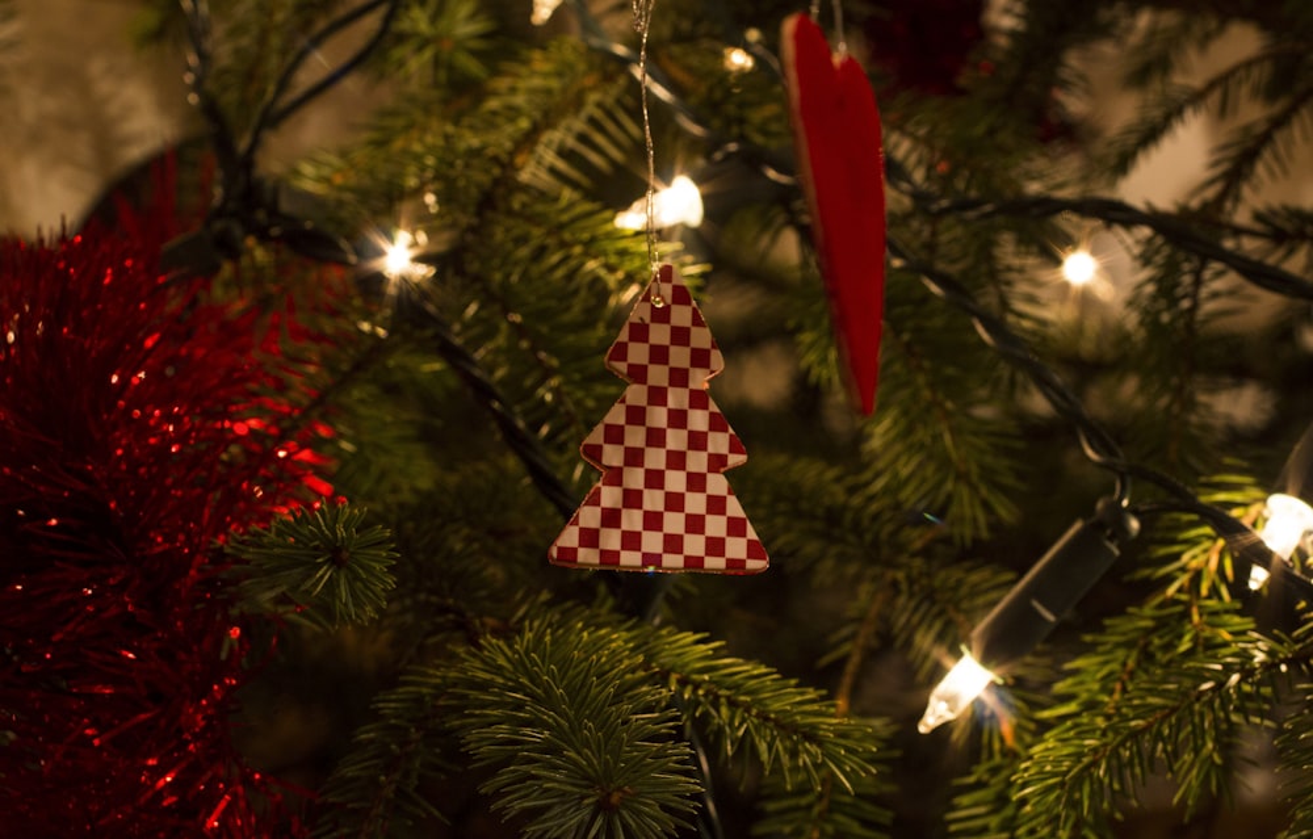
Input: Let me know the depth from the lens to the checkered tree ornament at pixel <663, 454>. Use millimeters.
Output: 305 millimeters
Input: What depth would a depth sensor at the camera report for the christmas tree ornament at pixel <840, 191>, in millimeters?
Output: 269 millimeters
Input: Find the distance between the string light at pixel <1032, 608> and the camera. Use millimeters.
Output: 321 millimeters
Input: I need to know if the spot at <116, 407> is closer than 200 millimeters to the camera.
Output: no
